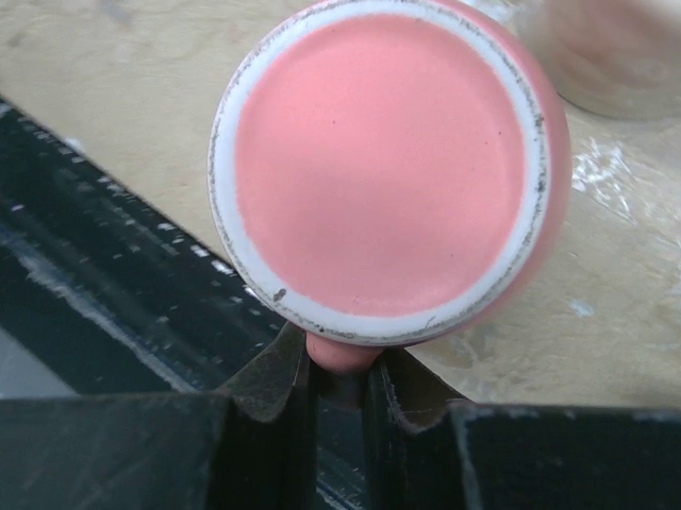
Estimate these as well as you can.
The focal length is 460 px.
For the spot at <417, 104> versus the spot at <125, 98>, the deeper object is the spot at <125, 98>.
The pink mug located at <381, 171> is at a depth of 2.8 inches.
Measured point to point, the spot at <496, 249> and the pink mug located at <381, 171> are 0.8 inches apart.
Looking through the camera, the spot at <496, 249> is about 2.7 inches away.
